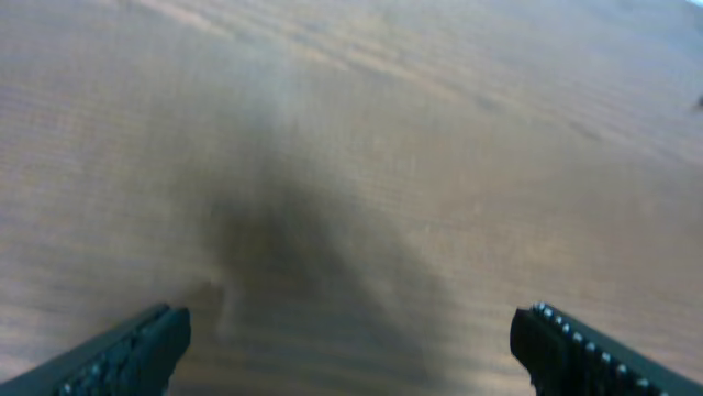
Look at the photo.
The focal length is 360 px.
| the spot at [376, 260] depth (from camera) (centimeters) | 16.6 |
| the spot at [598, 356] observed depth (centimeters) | 6.9 |
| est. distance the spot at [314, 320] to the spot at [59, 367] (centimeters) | 9.4 |
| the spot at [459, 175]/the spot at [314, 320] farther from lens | spot at [459, 175] |
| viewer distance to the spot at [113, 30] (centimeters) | 18.6 |
